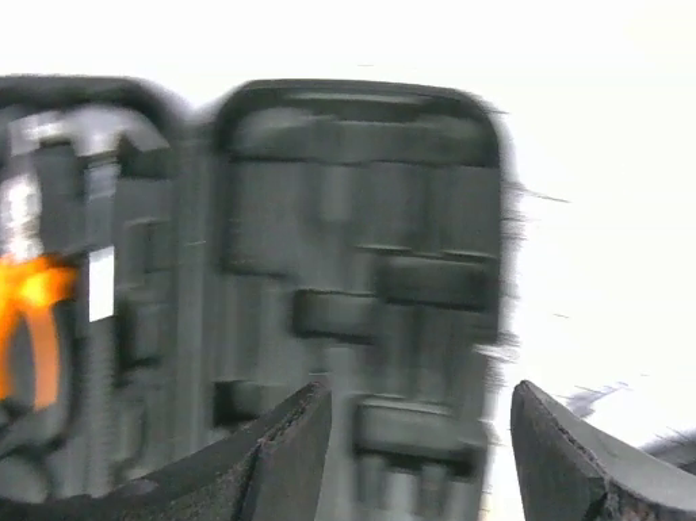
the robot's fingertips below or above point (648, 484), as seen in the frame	above
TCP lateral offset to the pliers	8.0 in left
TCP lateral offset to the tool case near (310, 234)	2.1 in left
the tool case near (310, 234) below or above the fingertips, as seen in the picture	above
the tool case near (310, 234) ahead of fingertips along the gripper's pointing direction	4.4 in
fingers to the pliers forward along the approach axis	4.3 in
